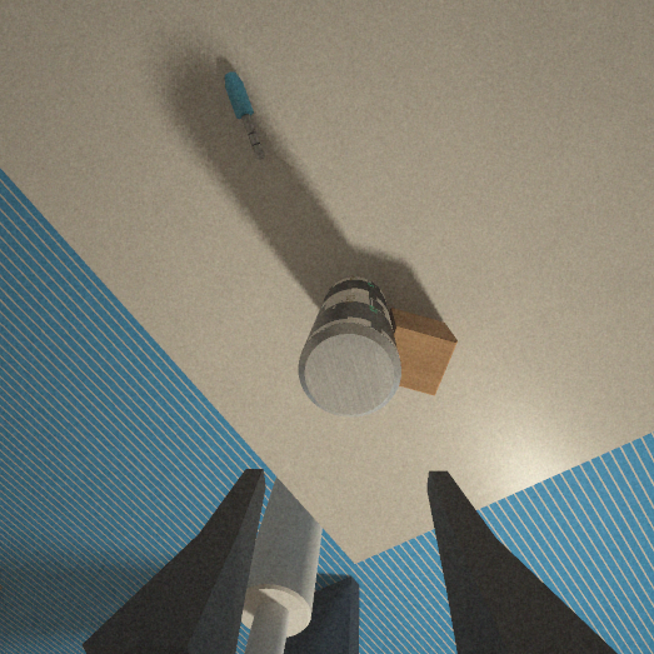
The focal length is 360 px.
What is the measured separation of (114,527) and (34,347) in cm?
76.8

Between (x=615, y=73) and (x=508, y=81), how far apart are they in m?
0.07

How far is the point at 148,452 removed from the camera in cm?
127.6

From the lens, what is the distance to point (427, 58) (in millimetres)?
246

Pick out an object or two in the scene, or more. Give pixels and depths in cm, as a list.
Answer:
- plug (243,109): 25.5 cm
- block (422,349): 26.1 cm
- can (352,352): 17.4 cm

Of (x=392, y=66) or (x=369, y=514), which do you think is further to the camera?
(x=369, y=514)

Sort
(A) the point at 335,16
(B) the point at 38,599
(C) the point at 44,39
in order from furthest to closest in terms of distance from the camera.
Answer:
(B) the point at 38,599 → (C) the point at 44,39 → (A) the point at 335,16

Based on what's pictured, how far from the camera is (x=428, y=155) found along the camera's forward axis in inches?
10.40

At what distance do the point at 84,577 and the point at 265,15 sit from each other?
6.755 ft

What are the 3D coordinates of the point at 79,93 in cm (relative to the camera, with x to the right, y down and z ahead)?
(-18.4, -17.3, 27.4)

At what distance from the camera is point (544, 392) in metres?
0.31

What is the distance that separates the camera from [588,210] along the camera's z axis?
0.868ft

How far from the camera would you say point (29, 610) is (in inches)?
64.06

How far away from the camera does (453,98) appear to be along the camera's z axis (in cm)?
25.1

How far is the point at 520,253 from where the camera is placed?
27.9cm

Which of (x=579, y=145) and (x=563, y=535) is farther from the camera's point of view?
(x=563, y=535)

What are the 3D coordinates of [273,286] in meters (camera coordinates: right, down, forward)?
(-0.046, -0.033, 0.306)

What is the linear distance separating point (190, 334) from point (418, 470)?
0.26m
